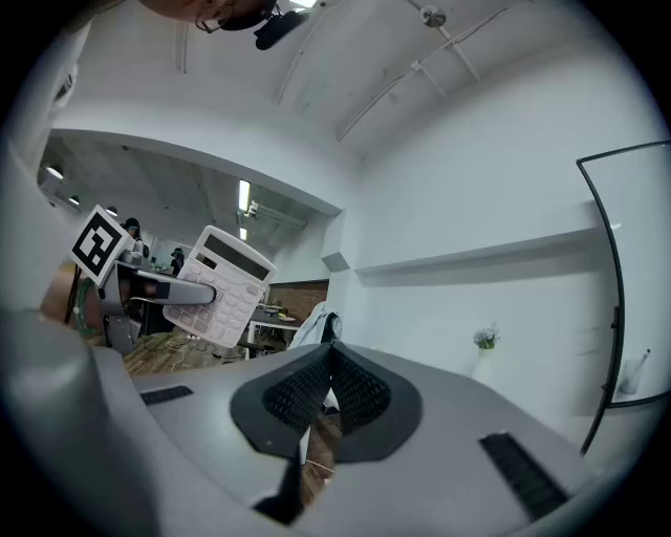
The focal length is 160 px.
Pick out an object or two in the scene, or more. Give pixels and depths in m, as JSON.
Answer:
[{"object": "calculator", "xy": [222, 285], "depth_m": 0.188}]

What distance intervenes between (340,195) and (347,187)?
199 millimetres

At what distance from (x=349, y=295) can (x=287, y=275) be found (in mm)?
2487

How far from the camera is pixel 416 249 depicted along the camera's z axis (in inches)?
40.34

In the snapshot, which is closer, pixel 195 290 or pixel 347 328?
pixel 195 290

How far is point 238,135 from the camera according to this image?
1.171 meters

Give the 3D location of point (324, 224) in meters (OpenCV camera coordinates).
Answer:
(-0.211, -0.679, 2.669)

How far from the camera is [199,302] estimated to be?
0.514 feet

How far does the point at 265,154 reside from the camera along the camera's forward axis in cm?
132.5

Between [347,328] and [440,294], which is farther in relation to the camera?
[347,328]

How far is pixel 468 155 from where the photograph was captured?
786 mm

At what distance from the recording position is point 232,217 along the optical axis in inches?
176.09

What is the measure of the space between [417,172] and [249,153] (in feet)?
5.169

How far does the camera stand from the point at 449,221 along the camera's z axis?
85.6 centimetres

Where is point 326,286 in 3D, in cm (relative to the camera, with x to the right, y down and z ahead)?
(-15.1, 33.4, 232.1)

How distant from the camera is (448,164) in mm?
923

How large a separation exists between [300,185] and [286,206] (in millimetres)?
2191
